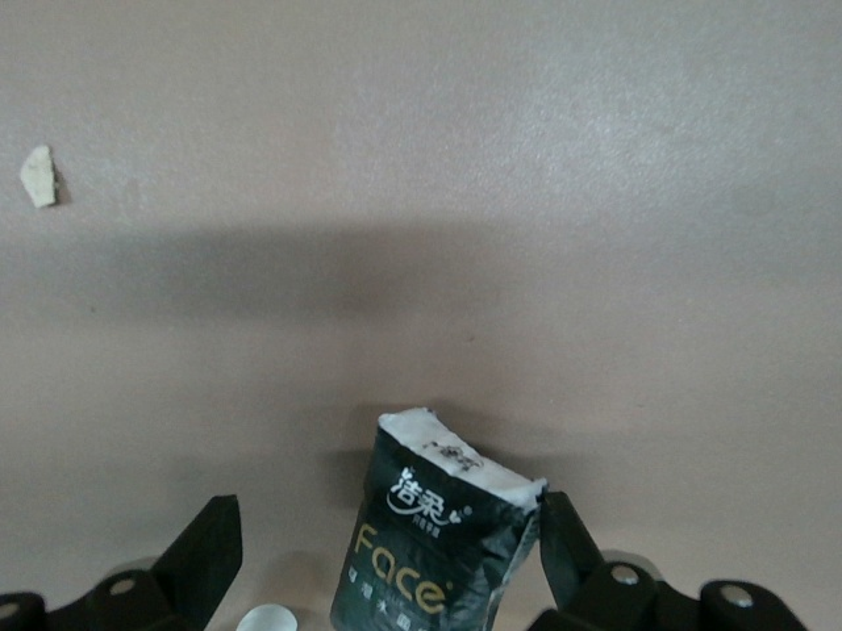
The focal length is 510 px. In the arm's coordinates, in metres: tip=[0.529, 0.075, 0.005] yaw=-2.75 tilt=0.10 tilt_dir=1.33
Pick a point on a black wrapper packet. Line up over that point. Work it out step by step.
Black wrapper packet: pixel (434, 533)
Spot straight below the gripper: (390, 502)
Error right in the image ≈ 0.015 m
Error up in the image ≈ 0.010 m, ignoring height (the point only appears below the landing spot because of the viewpoint)
Image right, in the arm's axes = (cos(yaw), sin(yaw)) = (cos(-2.75), sin(-2.75)) = (-0.924, -0.382)
Image up, in the arm's axes = (-sin(yaw), cos(yaw)) = (0.382, -0.924)
Move = error right * image right + error up * image up = 0.015 * (-0.924, -0.382) + 0.010 * (0.382, -0.924) = (-0.010, -0.015) m
Target = tip + move = (0.529, 0.075) + (-0.010, -0.015) = (0.519, 0.060) m
Length of the move = sqrt((-0.010)^2 + (-0.015)^2) = 0.018 m
Already lined up (within 0.02 m)? 0.018 < 0.02, so yes
